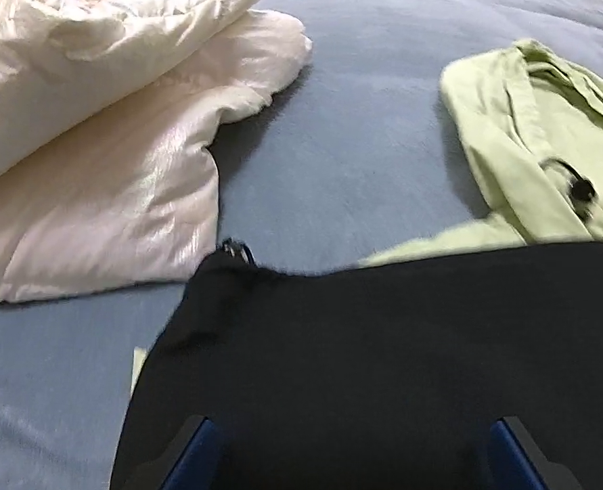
Operator: The surface at <148, 441> and the green jacket at <573, 153>: which is further from the camera? Answer in a sentence.
Robot: From the camera's viewpoint, the farther of the surface at <148, 441> and the green jacket at <573, 153> is the green jacket at <573, 153>.
Operator: What is the distance between the camera and the blue bed at <364, 140>? No need to be exact. Answer in a sentence.
Robot: The distance from the camera to the blue bed at <364, 140> is 248 mm.
Operator: Tell me the distance between the camera and the surface at <297, 430>. No need to be exact. Answer in a sentence.
Robot: The surface at <297, 430> has a depth from the camera of 120 mm.
Operator: Tell me the distance from the viewpoint to the surface at <185, 467>. No need to be exact. Answer in a sentence.
Robot: Relative to the camera, the surface at <185, 467> sits at a depth of 84 mm.
Operator: What's the range from the camera to the surface at <226, 229>? No need to be exact. Answer in a sentence.
Robot: From where the picture was taken, the surface at <226, 229> is about 207 mm away.
Operator: Estimate the distance from the camera to the surface at <35, 340>. No need to be exact. Answer in a sentence.
Robot: From where the picture was taken, the surface at <35, 340> is about 174 mm away.
Operator: The surface at <109, 82> closer than 420 mm to the lens? Answer yes or no.
Robot: Yes.
Operator: Tell me the distance between the camera and the surface at <177, 273>. No need to be exact. Answer in a sentence.
Robot: Relative to the camera, the surface at <177, 273> sits at a depth of 187 mm.
